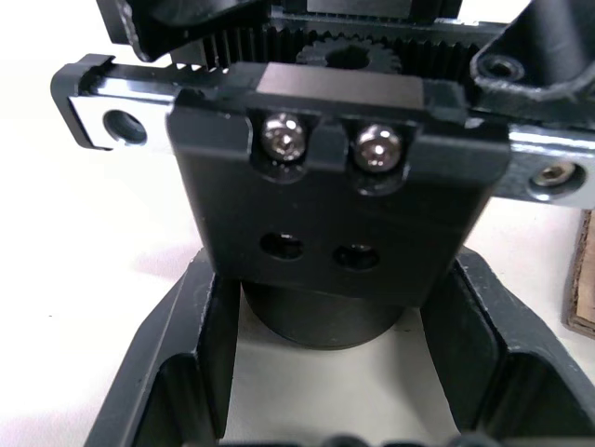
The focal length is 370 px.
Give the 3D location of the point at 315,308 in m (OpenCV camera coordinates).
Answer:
(0.004, 0.017, 0.073)

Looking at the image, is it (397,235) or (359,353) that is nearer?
(397,235)

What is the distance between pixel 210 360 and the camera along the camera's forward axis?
0.062 meters

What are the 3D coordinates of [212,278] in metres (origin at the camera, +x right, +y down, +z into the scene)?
(-0.016, 0.011, 0.069)

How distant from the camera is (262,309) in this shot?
83 mm

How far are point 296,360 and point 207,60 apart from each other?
68mm

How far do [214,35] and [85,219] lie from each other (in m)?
0.080

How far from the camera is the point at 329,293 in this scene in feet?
0.201

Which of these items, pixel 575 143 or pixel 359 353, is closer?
pixel 575 143

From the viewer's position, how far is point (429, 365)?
0.088 meters

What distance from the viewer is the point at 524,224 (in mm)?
113

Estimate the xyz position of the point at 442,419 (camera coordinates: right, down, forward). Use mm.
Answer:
(33, 44, 81)

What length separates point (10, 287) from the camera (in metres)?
0.100

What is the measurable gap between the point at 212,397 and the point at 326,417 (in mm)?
30

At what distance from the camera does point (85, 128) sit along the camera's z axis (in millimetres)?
62

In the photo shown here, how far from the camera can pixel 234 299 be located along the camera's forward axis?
0.077m

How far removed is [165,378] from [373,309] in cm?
4.1

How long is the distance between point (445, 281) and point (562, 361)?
0.022 meters

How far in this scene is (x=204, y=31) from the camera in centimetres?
5.9

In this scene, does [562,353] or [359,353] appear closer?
[562,353]

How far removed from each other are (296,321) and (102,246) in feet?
0.214
